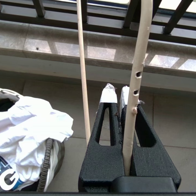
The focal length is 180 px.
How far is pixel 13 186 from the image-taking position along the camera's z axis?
38.4cm

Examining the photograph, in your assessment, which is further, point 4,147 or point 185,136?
point 185,136

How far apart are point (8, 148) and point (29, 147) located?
5.9 cm

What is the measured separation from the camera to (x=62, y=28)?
1.855ft

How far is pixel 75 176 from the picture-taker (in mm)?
708

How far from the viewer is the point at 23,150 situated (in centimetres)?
38.5

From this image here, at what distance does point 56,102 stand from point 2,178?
0.422 metres

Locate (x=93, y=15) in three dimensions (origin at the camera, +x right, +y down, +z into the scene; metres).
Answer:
(-0.014, -0.247, 0.530)

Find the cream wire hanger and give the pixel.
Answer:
(136, 70)

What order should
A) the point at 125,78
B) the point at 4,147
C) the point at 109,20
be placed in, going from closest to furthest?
the point at 4,147
the point at 109,20
the point at 125,78

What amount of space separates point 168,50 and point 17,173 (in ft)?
1.777

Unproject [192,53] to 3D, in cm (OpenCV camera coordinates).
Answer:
(30.4, -14.3, 56.3)

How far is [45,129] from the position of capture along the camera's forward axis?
0.392 meters

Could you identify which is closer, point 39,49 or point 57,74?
point 39,49

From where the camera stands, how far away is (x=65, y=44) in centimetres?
55.4

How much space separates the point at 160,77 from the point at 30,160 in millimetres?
499

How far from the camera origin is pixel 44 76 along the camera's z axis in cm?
75.0

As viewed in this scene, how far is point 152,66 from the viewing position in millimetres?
550
